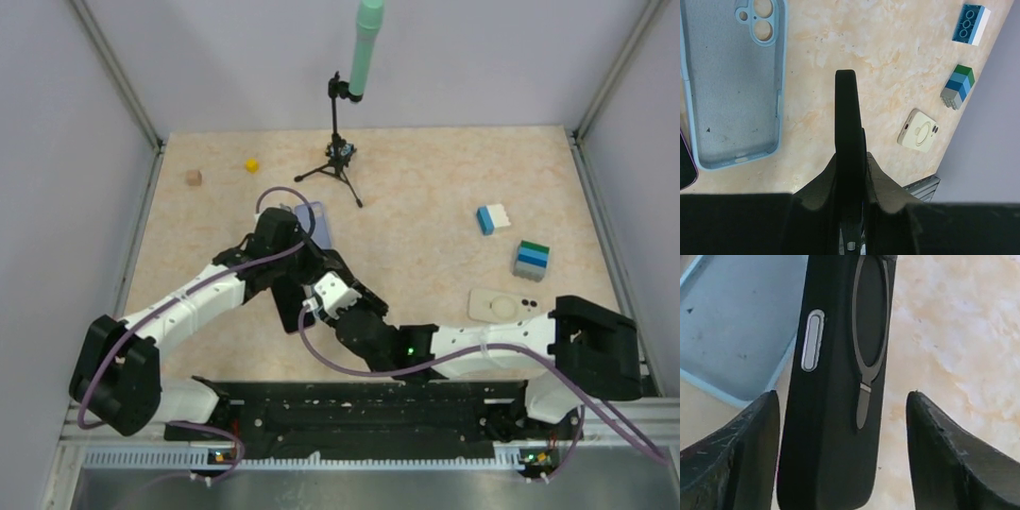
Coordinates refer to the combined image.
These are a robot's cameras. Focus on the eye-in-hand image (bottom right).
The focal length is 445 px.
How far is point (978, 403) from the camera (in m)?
0.33
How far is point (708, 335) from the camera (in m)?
0.26
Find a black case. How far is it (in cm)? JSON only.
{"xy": [830, 398], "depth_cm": 13.1}
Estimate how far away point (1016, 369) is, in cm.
35.8
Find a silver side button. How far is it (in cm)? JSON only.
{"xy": [815, 341], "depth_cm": 13.2}
